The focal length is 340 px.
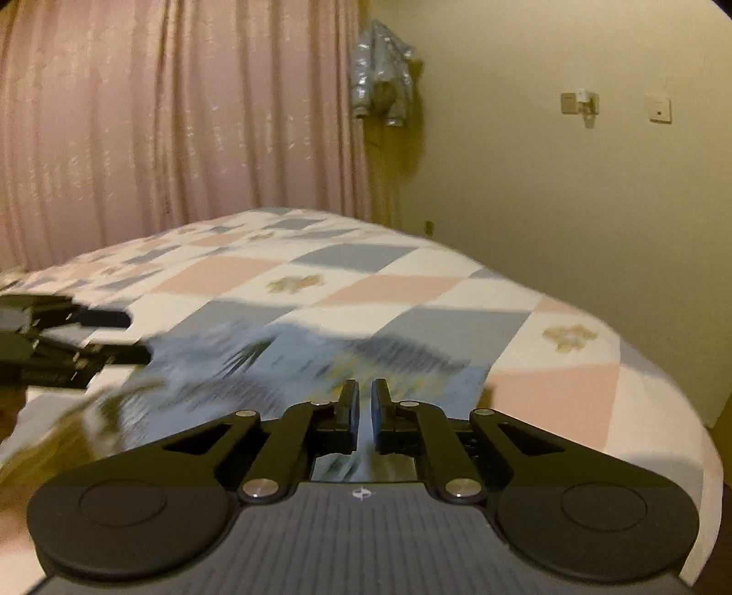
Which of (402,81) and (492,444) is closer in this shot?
(492,444)

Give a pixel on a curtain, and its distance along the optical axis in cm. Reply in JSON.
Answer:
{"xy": [160, 115], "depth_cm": 136.7}

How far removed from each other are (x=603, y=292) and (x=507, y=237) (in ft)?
1.761

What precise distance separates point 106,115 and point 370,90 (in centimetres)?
147.5

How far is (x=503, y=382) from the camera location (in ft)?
0.847

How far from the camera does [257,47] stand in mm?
1450

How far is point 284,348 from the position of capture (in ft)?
0.851

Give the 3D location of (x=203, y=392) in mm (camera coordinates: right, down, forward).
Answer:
(-109, 55, 208)

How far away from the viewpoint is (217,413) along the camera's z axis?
0.620ft

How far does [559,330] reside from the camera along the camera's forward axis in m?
0.331

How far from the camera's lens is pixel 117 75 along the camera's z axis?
1.148m

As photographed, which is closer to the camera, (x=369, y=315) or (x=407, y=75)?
(x=369, y=315)

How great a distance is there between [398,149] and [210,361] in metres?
2.054

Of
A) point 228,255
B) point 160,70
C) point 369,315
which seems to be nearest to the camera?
point 369,315

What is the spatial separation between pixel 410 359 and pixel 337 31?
2.188m

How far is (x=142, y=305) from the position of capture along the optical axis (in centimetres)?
44.9

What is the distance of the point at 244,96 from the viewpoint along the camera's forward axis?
1549 mm

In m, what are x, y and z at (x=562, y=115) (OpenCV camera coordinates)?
(0.768, -0.763, 0.992)
